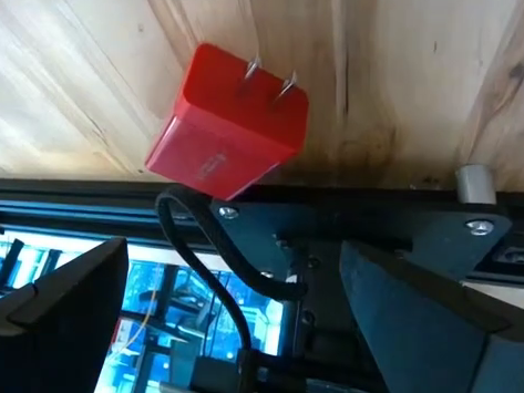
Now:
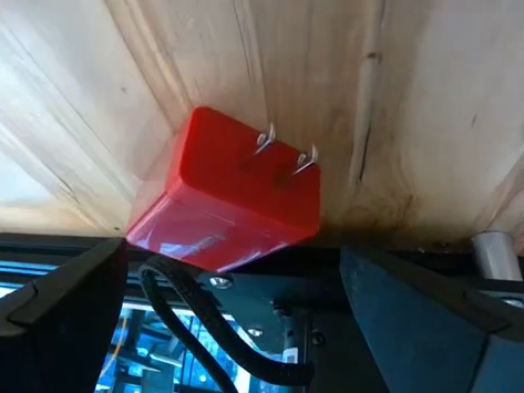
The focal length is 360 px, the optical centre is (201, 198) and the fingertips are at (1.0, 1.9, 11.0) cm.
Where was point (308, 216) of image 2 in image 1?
[293, 136]
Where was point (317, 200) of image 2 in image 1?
[303, 122]
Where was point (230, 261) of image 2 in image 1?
[235, 188]
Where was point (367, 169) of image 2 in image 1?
[351, 101]
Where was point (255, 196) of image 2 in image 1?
[247, 116]
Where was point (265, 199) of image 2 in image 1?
[256, 119]
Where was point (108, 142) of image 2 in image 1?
[131, 82]
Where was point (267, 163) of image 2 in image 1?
[258, 90]
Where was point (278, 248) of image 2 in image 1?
[274, 167]
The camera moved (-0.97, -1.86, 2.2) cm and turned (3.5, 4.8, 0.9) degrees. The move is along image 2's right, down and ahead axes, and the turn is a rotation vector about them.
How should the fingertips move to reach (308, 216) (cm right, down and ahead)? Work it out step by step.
In image 1: (293, 136)
Lens distortion: small
Without the rotation = (293, 136) rotated by (-3.5, -4.8, -0.9) degrees = (260, 158)
Parallax in y = 158 - 216 = -58 px
Pixels from centre = 158 - 198 = -40 px
Depth = (focal length · move down - pixels from centre · move ahead) / parallax = (360 · (-1.86) - (-40) · 2.2) / (-58) = (-669.6 - (-88)) / (-58) = -581.6 / (-58) = 10.0 cm
Right of the camera = (x - centre x) · depth / focal length = (308 - 201) · 10.0 / 360 = 3.0 cm
Down from the camera = (y - centre y) · depth / focal length = (216 - 198) · 10.0 / 360 = 0.5 cm
From the fingertips = (right, down, depth) - fingertips = (3.0, 0.5, 10.0) - (1.0, 1.9, 11.0) = (2.0, -1.4, -1.0) cm
If I closed now, would that point be between the fingertips? maybe
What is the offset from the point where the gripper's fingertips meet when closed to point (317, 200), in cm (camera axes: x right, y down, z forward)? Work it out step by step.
In image 1: (303, 122)
Lens distortion: small
Without the rotation = (303, 122) rotated by (-3.5, -4.8, -0.9) degrees = (269, 145)
Parallax in y = 145 - 200 = -55 px
Pixels from centre = 145 - 198 = -53 px
Depth = (focal length · move down - pixels from centre · move ahead) / parallax = (360 · (-1.86) - (-53) · 2.2) / (-55) = (-669.6 - (-116.6)) / (-55) = -553 / (-55) = 10.1 cm
Right of the camera = (x - centre x) · depth / focal length = (317 - 201) · 10.1 / 360 = 3.3 cm
Down from the camera = (y - centre y) · depth / focal length = (200 - 198) · 10.1 / 360 = 0.1 cm
From the fingertips = (right, down, depth) - fingertips = (3.3, 0.1, 10.1) - (1.0, 1.9, 11.0) = (2.3, -1.8, -0.9) cm
If I closed now, would that point be between the fingertips? no
